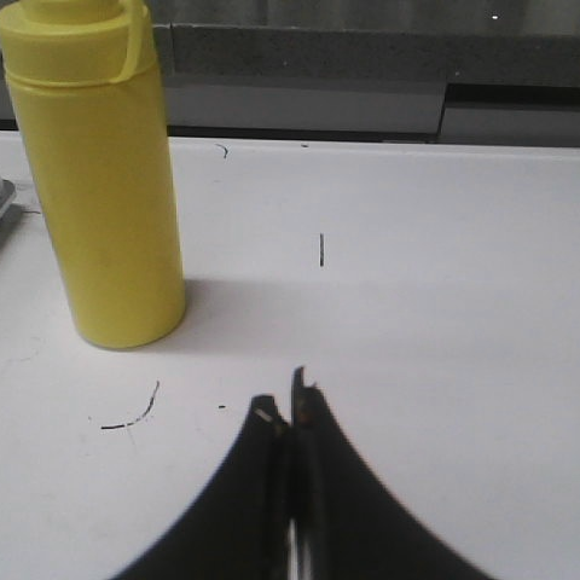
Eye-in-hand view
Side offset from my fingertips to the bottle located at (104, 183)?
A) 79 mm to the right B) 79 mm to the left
B

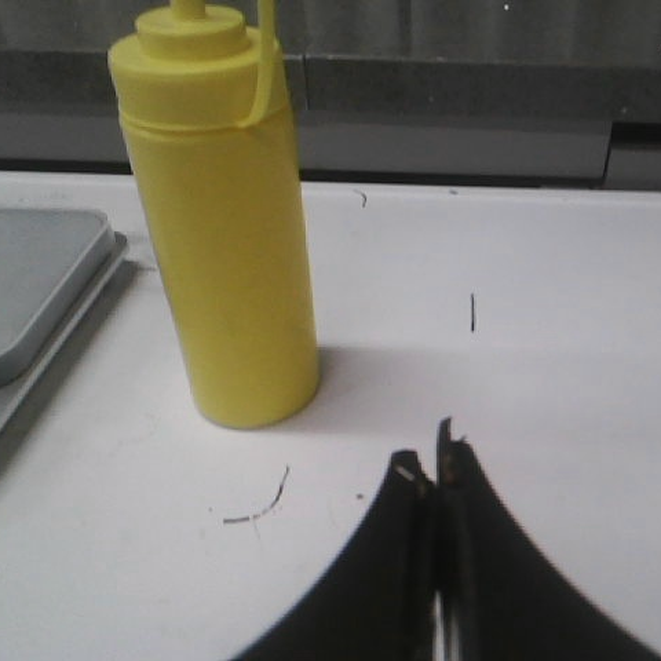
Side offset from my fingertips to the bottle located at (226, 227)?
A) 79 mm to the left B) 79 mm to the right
A

